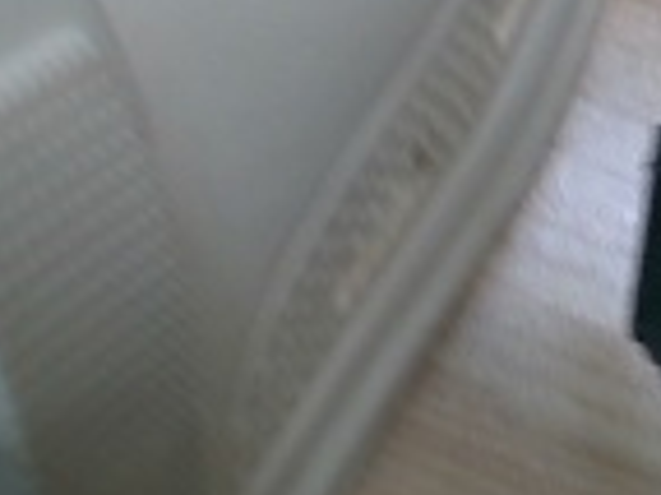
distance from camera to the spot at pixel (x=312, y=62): 9.4 centimeters.
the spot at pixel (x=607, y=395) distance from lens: 13.8 centimeters.
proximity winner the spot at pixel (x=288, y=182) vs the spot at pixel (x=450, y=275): The spot at pixel (x=288, y=182).
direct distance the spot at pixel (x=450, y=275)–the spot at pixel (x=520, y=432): 2.2 centimeters.
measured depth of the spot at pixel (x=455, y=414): 14.1 centimeters.
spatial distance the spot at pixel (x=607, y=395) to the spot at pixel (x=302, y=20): 7.2 centimeters.
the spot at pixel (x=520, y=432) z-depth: 13.9 centimeters.
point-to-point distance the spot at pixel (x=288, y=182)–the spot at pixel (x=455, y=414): 6.0 centimeters.
